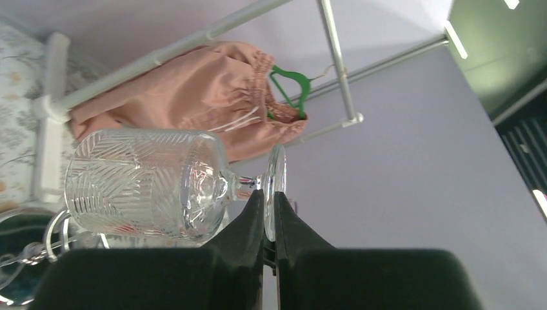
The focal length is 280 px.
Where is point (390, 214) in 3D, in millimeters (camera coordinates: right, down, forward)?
(393, 193, 940)

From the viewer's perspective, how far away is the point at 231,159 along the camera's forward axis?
83.7 cm

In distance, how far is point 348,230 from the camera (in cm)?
97.2

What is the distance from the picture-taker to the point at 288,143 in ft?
2.822

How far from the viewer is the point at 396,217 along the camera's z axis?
932 millimetres

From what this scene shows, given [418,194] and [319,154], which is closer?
[418,194]

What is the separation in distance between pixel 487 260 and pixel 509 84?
1.912 m

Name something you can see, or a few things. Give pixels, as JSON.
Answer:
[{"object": "wine glass", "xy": [145, 184]}]

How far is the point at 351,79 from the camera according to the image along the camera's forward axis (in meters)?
1.062

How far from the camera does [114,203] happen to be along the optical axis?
14.1 cm

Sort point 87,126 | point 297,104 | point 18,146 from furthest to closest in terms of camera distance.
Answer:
point 297,104 > point 87,126 > point 18,146

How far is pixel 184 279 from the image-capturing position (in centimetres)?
3.1

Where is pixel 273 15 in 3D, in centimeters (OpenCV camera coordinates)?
(-0.5, -36.1, 70.2)

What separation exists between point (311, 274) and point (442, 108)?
1103 mm

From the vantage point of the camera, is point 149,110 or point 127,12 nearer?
point 149,110

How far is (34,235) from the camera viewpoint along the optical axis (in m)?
0.418

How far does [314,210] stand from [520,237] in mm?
622

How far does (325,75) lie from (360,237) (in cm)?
59.3
